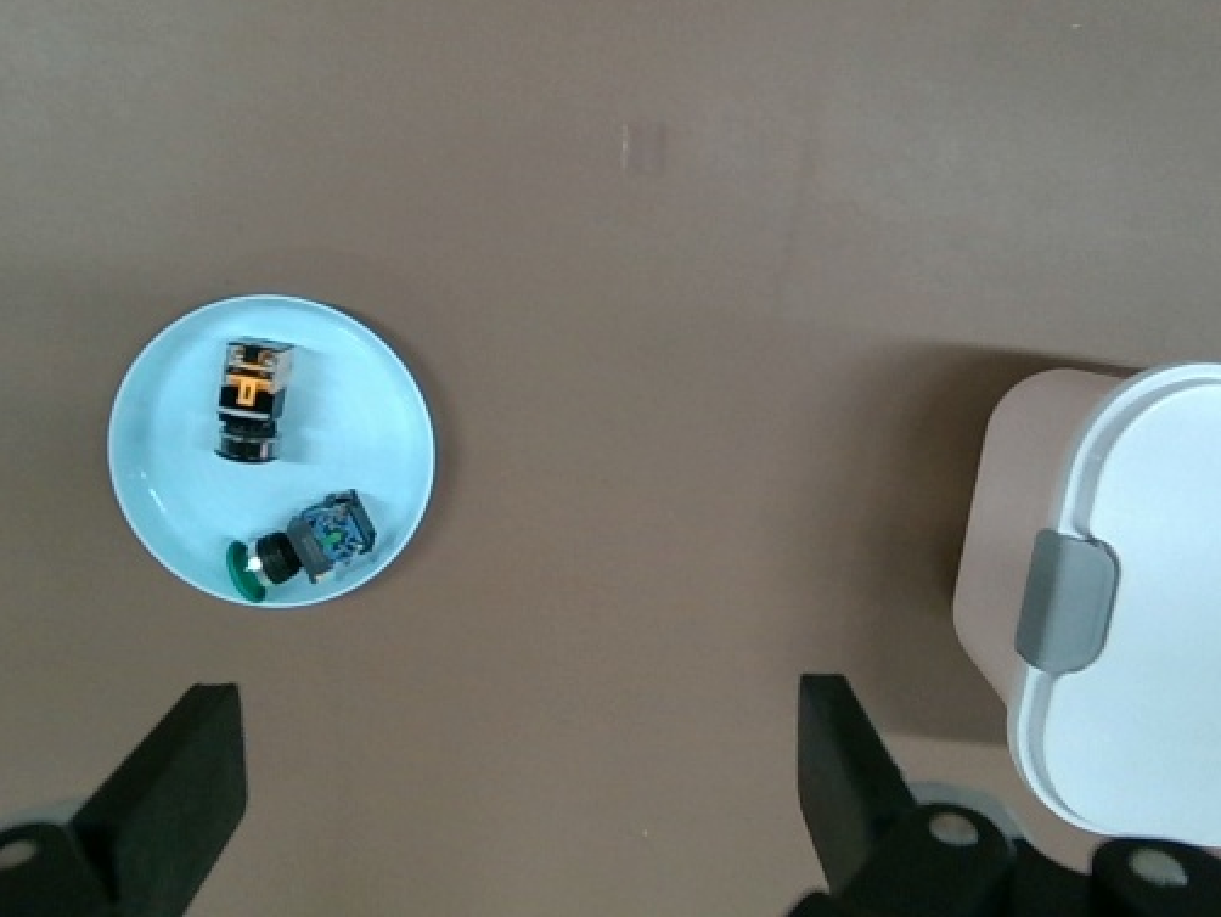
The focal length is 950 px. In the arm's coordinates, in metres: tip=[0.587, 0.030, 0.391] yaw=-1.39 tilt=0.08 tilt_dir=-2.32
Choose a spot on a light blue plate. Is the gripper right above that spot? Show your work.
Light blue plate: at (353, 419)
Going straight down, the gripper lands at: (538, 349)
Gap right in the picture ≈ -0.110 m
Gap up in the picture ≈ -0.038 m
Picture right, in the arm's axes = (cos(yaw), sin(yaw)) = (cos(-1.39), sin(-1.39)) = (0.180, -0.984)
Picture up, in the arm's axes = (-sin(yaw), cos(yaw)) = (0.984, 0.180)
Move = gap right × picture right + gap up × picture up = -0.110 × (0.180, -0.984) + (-0.038) × (0.984, 0.180) = (-0.057, 0.101) m
Target = tip + move = (0.587, 0.030) + (-0.057, 0.101) = (0.530, 0.131) m
Distance to move = √((-0.057)² + 0.101²) = 0.116 m
Lined up (within 0.02 m)? 0.116 ≥ 0.02, so no
